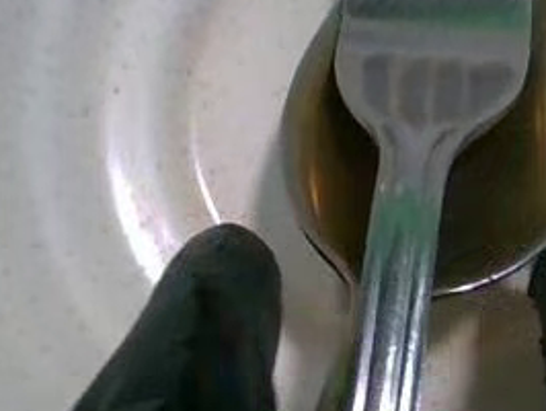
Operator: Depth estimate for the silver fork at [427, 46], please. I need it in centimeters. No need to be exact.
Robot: 11
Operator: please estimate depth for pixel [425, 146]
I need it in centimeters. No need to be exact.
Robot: 11
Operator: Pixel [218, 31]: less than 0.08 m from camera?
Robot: No
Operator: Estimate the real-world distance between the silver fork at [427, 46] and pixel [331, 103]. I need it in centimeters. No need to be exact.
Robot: 2
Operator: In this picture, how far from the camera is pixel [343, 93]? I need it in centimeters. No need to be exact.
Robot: 11
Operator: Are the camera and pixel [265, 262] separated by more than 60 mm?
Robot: Yes
